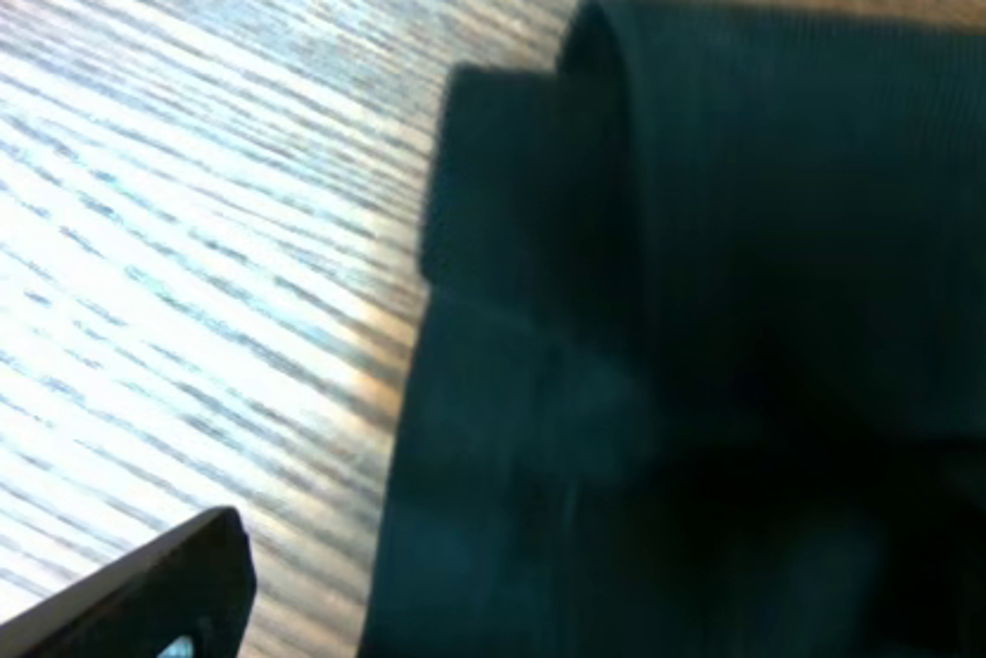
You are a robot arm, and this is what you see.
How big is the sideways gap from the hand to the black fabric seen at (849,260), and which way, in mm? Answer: 32 mm to the right.
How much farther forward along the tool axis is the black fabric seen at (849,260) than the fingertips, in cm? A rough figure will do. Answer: About 2 cm.
